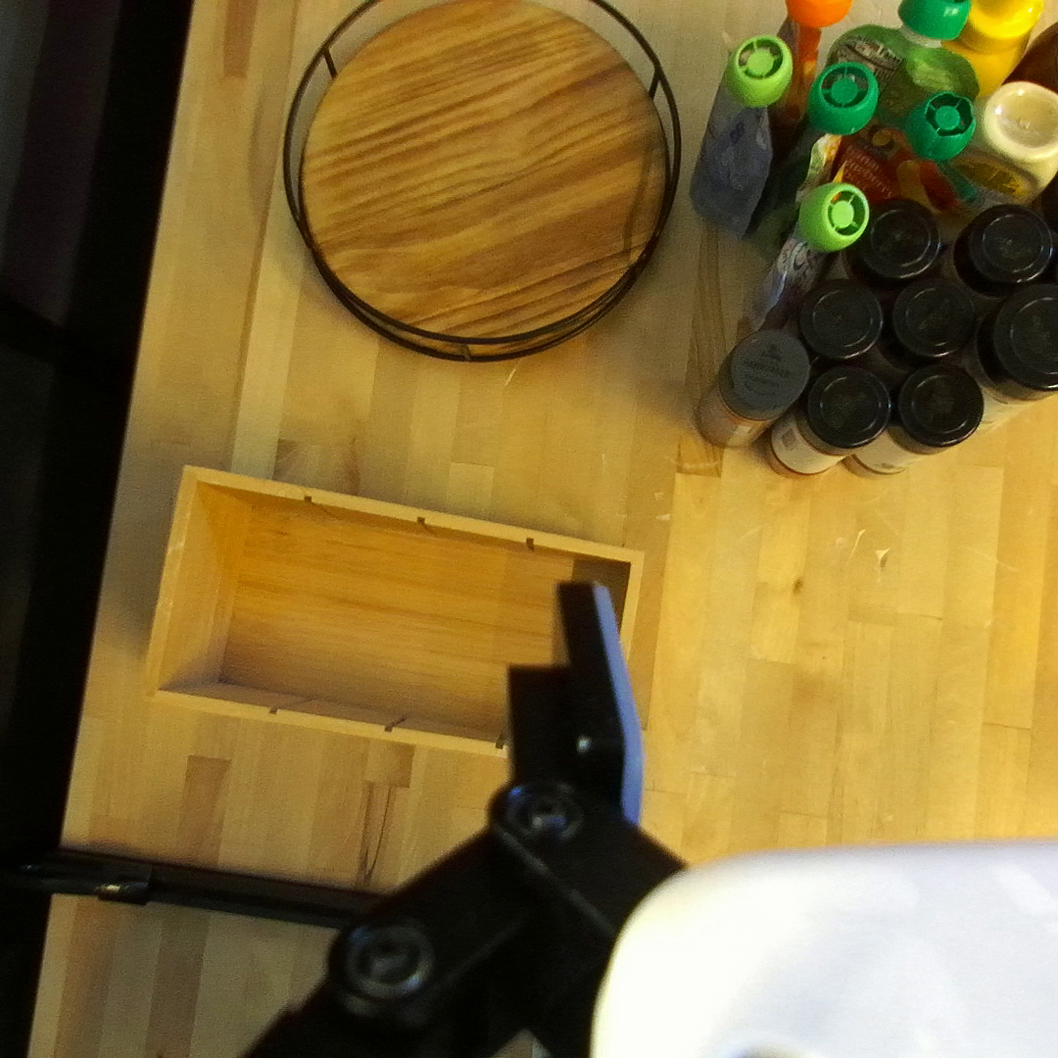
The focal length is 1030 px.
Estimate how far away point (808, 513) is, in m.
0.633
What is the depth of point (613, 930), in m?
0.092
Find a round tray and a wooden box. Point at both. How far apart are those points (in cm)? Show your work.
Round tray: at (480, 145), depth ≈ 64.2 cm
Wooden box: at (356, 607), depth ≈ 63.9 cm
Difference across the image ≈ 29.9 cm
Depth difference = 64.2 − 63.9 = 0.3 cm
Distance = √(difference across the image² + depth difference²) = √(29.9² + 0.3²) = 29.9 cm
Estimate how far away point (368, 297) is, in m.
0.639
